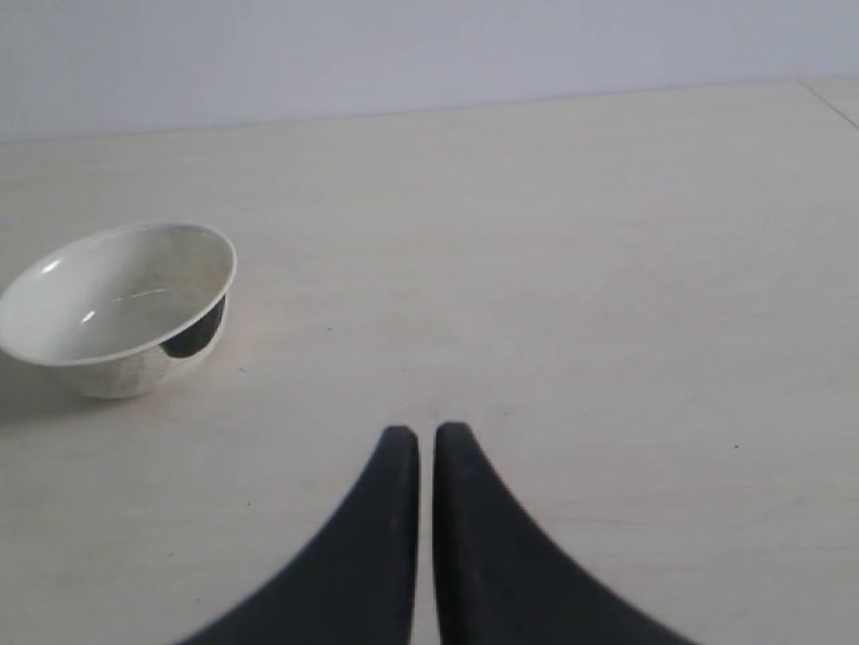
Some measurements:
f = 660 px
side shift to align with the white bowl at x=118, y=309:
left: 187 millimetres
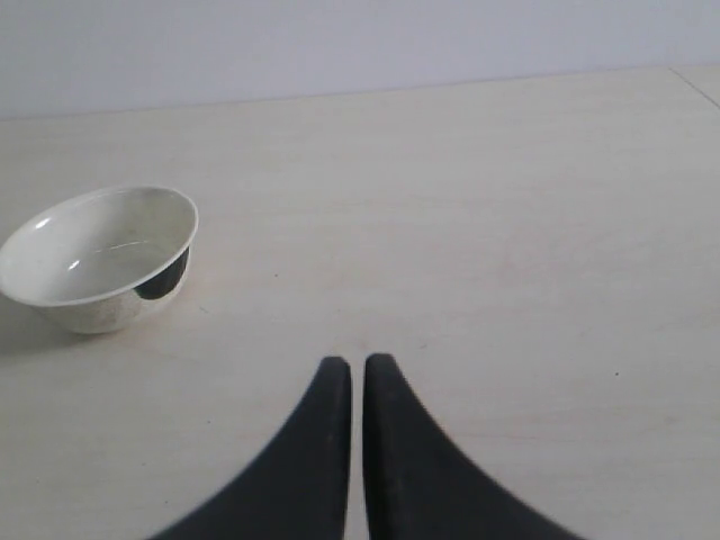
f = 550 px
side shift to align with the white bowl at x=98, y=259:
left: 188 millimetres
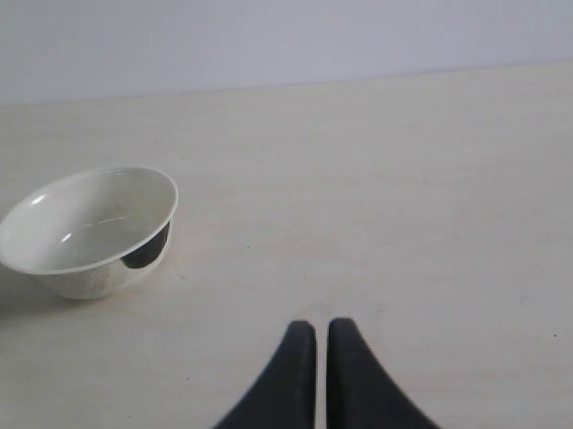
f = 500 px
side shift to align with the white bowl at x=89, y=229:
left: 188 millimetres
